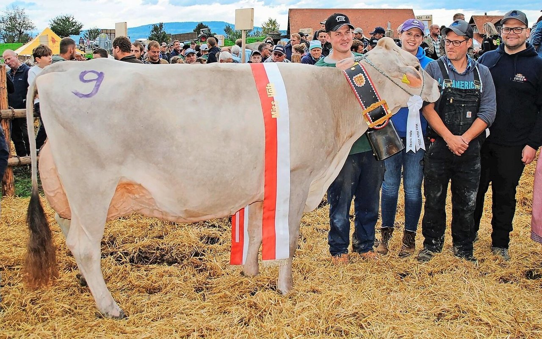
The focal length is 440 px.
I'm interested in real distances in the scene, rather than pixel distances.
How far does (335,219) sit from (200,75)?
1.93 meters

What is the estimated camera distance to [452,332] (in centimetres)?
316

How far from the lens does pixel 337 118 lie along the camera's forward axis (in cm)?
362

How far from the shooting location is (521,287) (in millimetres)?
3857

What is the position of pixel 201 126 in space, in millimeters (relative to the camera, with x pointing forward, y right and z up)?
(3068, -481, 298)

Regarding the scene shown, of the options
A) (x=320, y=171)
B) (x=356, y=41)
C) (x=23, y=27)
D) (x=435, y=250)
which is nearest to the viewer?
(x=320, y=171)

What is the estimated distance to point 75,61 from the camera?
3107 mm

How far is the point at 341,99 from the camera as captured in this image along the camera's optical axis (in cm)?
364

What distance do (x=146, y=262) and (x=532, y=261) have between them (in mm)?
3807

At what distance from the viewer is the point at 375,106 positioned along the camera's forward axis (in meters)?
3.63

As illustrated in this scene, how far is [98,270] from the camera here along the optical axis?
3.27m

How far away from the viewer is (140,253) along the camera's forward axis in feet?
14.8

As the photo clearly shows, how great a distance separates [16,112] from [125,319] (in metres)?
4.59

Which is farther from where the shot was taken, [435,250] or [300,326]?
[435,250]

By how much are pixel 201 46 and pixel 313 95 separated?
11171 millimetres

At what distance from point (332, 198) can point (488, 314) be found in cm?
162

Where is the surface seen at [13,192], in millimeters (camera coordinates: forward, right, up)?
(6566, -3828, -337)

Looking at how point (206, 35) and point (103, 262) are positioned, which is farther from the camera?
point (206, 35)

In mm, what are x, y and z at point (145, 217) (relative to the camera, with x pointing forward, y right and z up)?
(5438, -1550, -586)

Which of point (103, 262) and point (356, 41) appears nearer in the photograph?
point (103, 262)

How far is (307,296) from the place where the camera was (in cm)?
363

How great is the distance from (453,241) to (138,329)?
3.10 metres

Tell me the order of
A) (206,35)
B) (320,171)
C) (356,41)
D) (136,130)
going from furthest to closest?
(206,35) > (356,41) > (320,171) > (136,130)
